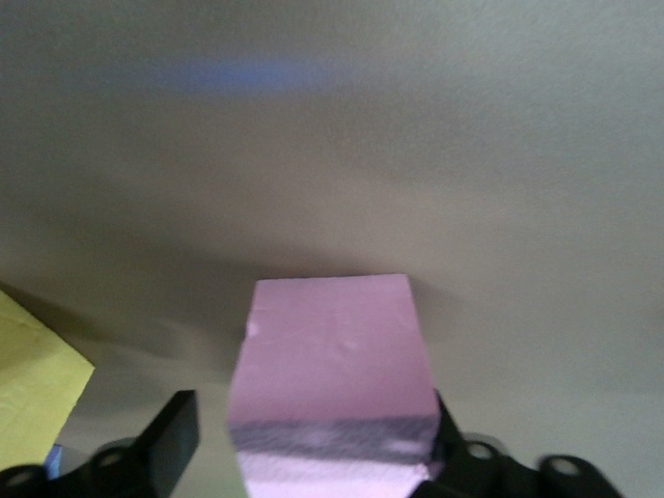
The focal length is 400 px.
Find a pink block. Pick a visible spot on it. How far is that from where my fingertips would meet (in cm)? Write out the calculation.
Where the fingertips would meet: pixel (308, 396), depth ≈ 16.4 cm
Pink block: pixel (333, 407), depth ≈ 11.0 cm
Forward = object depth − fingertip depth = 11.0 − 16.4 = -5.4 cm
Right of the fingertips ≈ 1.1 cm
Down from the fingertips ≈ -1.7 cm
Total distance = √(forward² + right² + down²) = √((-5.4)² + 1.1² + (-1.7)²) = 5.8 cm
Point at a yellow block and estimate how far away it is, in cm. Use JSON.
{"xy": [45, 376], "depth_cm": 16.5}
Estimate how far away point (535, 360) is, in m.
0.188
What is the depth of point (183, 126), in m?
0.121
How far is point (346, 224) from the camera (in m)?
0.142
